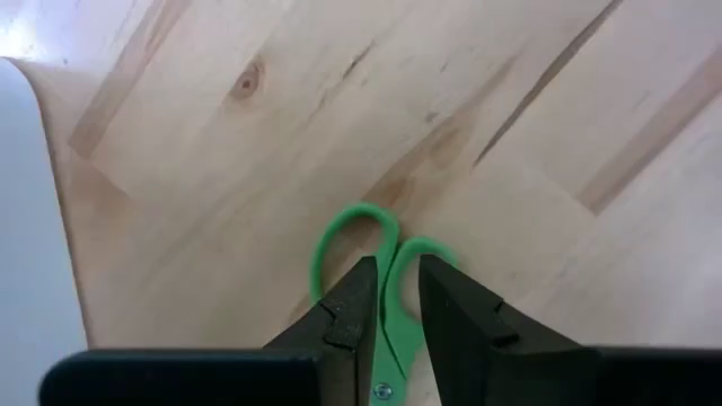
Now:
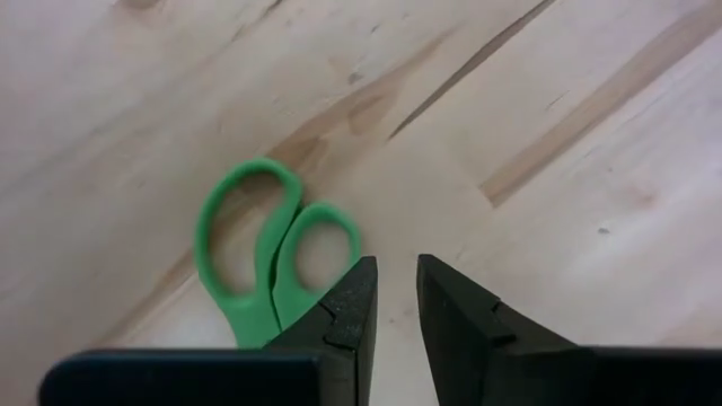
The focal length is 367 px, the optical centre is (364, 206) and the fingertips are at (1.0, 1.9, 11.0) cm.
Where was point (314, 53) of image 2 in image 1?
[391, 104]
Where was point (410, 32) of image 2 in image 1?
[477, 63]
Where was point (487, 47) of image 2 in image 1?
[559, 60]
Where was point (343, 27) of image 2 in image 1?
[414, 74]
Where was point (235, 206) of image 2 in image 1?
[340, 250]
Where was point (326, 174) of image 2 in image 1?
[419, 209]
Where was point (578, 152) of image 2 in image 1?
[683, 144]
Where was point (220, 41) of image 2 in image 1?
[309, 110]
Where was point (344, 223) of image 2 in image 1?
[442, 252]
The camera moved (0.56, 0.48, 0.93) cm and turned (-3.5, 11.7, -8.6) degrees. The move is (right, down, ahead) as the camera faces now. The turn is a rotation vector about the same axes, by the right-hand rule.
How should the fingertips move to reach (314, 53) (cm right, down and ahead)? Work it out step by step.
Match in image 1: (391, 104)
Lens distortion: small
Corrected for the turn = (391, 104) rotated by (3.5, -11.7, 8.6) degrees = (333, 79)
Shift in y = 79 - 53 = 26 px
Pixels from centre = 79 - 206 = -127 px
Depth = (focal length * move down - pixels from centre * move ahead) / shift = (367 * 0.48 - (-127) * 0.93) / 26 = (176.16 - (-118.11)) / 26 = 294.27 / 26 = 11.3 cm
Right of the camera = (x - centre x) * depth / focal length = (314 - 364) * 11.3 / 367 = -1.5 cm
Down from the camera = (y - centre y) * depth / focal length = (53 - 206) * 11.3 / 367 = -4.7 cm
From the fingertips = (right, down, depth) - fingertips = (-1.5, -4.7, 11.3) - (1.0, 1.9, 11.0) = (-2.5, -6.6, 0.3) cm
Would the fingertips close on that exact spot? no
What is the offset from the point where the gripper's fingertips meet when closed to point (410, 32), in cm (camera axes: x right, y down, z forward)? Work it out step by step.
Match in image 1: (477, 63)
Lens distortion: small
Corrected for the turn = (477, 63) rotated by (3.5, -11.7, 8.6) degrees = (422, 57)
Shift in y = 57 - 32 = 25 px
Pixels from centre = 57 - 206 = -149 px
Depth = (focal length * move down - pixels from centre * move ahead) / shift = (367 * 0.48 - (-149) * 0.93) / 25 = (176.16 - (-138.57)) / 25 = 314.73 / 25 = 12.6 cm
Right of the camera = (x - centre x) * depth / focal length = (410 - 364) * 12.6 / 367 = 1.6 cm
Down from the camera = (y - centre y) * depth / focal length = (32 - 206) * 12.6 / 367 = -6.0 cm
From the fingertips = (right, down, depth) - fingertips = (1.6, -6.0, 12.6) - (1.0, 1.9, 11.0) = (0.6, -7.9, 1.6) cm
Would the fingertips close on that exact spot? no
